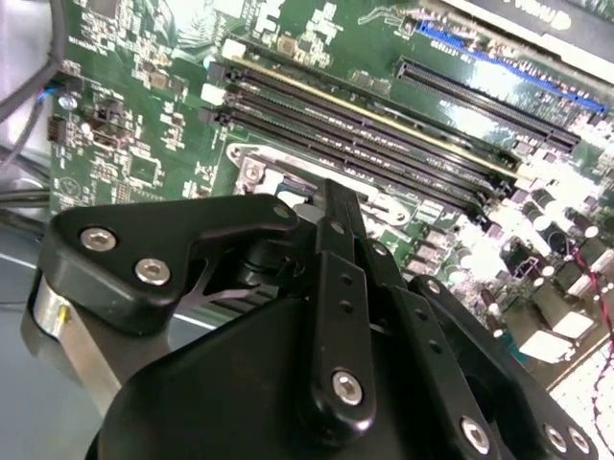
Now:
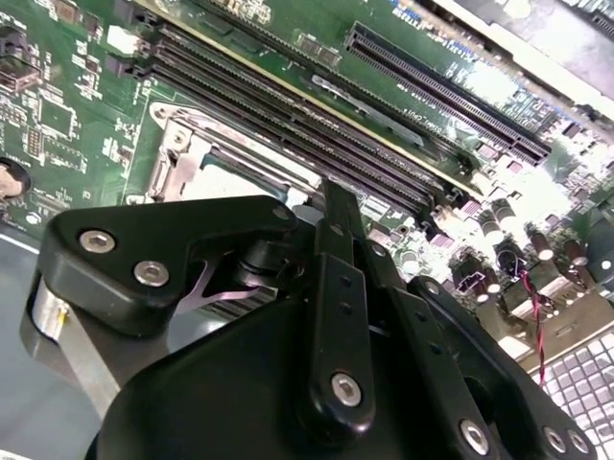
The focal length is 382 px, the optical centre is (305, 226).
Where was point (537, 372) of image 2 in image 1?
[606, 342]
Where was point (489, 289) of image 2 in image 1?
[543, 273]
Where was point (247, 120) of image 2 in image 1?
[314, 148]
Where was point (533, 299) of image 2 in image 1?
[589, 273]
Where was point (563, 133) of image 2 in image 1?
[587, 123]
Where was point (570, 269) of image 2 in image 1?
out of view
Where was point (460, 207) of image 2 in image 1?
[509, 197]
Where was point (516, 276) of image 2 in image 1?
[568, 254]
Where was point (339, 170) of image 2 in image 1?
[396, 181]
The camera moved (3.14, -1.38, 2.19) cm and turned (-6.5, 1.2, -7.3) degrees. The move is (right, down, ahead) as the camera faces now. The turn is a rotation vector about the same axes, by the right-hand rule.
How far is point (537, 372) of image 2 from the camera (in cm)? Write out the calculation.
Match in image 1: (606, 342)
Lens distortion: small
Corrected for the turn = (606, 342) rotated by (6.5, -1.2, 7.3) degrees = (570, 329)
Disparity in y = 329 - 372 = -43 px
Pixels from centre = 329 - 226 = 103 px
Depth = (focal length * move down - pixels from centre * move ahead) / disparity = (382 * (-1.38) - 103 * 2.19) / (-43) = (-527.16 - 225.57) / (-43) = -752.73 / (-43) = 17.5 cm
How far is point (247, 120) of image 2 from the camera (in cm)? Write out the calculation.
Match in image 1: (314, 148)
Lens distortion: small
Corrected for the turn = (314, 148) rotated by (6.5, -1.2, 7.3) degrees = (319, 103)
Disparity in x = 319 - 247 = 72 px
Pixels from centre = 319 - 305 = 14 px
Depth = (focal length * move right - pixels from centre * move ahead) / disparity = (382 * 3.14 - 14 * 2.19) / 72 = (1199.48 - 30.66) / 72 = 1168.82 / 72 = 16.2 cm
